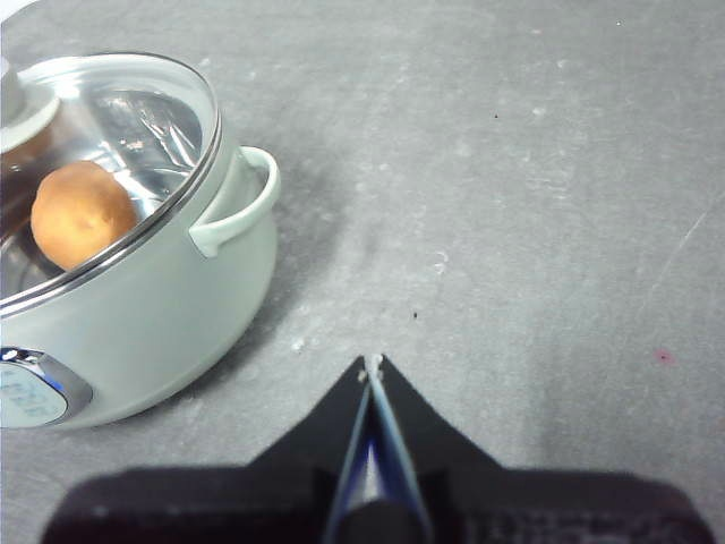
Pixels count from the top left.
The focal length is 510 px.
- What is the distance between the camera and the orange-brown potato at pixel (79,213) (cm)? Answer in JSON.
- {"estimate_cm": 33.1}
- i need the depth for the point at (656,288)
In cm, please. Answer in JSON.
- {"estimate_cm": 35.1}
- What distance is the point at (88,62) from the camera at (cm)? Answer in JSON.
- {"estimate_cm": 36.9}
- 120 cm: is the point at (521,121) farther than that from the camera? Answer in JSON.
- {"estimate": false}
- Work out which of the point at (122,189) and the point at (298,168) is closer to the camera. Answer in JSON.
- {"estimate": "point at (122,189)"}
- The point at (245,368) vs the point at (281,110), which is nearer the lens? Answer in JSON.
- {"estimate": "point at (245,368)"}
